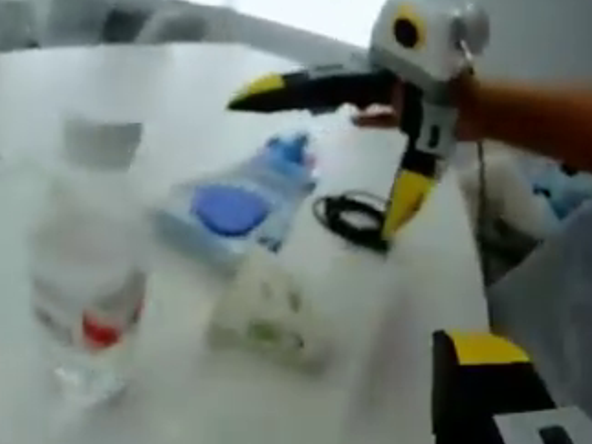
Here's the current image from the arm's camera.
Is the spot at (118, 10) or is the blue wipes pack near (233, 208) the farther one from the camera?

The spot at (118, 10).

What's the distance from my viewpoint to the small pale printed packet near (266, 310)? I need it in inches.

Around 10.5in.

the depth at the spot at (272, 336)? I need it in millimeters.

Around 267mm.

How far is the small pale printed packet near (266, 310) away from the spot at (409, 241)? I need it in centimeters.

Around 32.5cm.

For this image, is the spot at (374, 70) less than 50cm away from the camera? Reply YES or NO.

YES.

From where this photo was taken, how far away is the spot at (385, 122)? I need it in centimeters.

Around 35.2cm.

